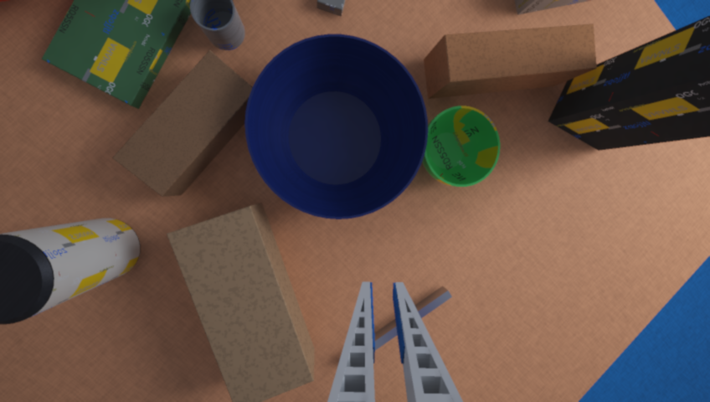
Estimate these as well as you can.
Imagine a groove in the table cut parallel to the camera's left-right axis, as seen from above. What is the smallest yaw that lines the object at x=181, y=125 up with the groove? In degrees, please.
49
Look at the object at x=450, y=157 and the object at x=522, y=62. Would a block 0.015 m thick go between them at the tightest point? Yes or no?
Yes.
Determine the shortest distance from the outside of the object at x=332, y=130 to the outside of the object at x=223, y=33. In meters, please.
0.062
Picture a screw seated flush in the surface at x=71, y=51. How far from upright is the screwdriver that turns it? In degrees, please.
0
